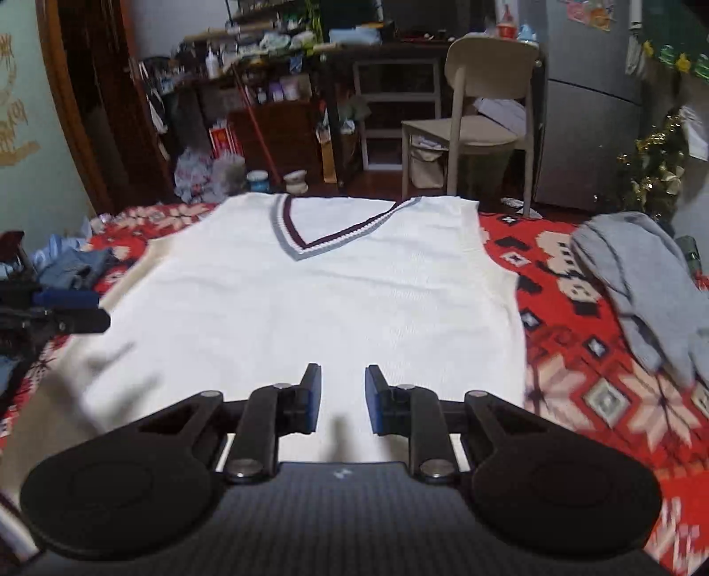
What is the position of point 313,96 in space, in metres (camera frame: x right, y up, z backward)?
(-0.153, 1.036, -1.496)

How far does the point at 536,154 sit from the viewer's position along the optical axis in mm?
1212

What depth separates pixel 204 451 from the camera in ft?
0.217

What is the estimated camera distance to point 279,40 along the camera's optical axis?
1309 millimetres

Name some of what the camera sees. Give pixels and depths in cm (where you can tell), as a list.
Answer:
- vest (310, 301): 28.5 cm
- grey garment (643, 284)

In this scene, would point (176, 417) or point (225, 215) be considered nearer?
point (176, 417)

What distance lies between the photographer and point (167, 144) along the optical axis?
1.745 meters

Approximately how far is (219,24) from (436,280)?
2.253 m

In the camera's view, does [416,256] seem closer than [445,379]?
No

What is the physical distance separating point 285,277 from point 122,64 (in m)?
2.519

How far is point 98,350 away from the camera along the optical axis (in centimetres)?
26.8

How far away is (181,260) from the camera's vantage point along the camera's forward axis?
0.365 metres

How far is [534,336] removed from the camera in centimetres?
23.0

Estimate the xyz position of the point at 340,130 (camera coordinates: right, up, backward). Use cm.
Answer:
(-1.2, 79.8, -145.6)

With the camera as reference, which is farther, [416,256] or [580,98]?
[580,98]

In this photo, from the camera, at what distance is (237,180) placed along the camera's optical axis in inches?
72.23

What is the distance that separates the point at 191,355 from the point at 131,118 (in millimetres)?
2494

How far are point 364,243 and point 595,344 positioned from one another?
9.74 inches
